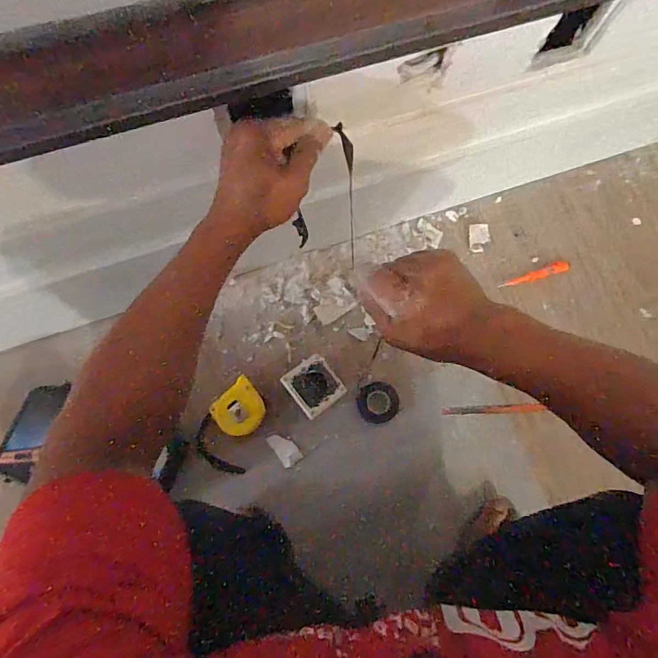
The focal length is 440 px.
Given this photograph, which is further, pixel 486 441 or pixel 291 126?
pixel 486 441

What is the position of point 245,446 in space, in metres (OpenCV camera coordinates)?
(-0.132, 0.184, 0.692)

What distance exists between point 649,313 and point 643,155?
0.32m

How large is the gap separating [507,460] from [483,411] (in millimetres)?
87

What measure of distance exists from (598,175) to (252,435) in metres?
0.78

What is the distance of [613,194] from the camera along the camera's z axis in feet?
2.67

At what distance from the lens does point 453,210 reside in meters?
0.81

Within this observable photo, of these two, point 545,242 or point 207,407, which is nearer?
point 207,407

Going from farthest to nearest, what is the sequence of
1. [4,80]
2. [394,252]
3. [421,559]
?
[394,252] → [421,559] → [4,80]

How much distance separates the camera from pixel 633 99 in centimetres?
77.1

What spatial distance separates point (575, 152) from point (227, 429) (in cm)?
82.0

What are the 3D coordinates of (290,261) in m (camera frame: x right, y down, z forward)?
(-0.066, -0.117, 0.761)

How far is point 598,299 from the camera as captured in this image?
2.526ft

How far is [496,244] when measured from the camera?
79.3 centimetres

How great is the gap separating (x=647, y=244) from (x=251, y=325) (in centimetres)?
72.6

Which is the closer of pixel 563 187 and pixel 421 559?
pixel 421 559

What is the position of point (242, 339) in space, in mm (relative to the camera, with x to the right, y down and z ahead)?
(-145, 17, 740)

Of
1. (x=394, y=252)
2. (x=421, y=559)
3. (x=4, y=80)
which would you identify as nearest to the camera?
(x=4, y=80)

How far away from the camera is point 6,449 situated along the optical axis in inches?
24.37

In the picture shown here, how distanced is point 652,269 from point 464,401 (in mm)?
428

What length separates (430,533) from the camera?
68.0 cm

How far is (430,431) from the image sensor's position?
28.27 inches

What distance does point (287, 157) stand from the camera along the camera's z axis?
390 millimetres
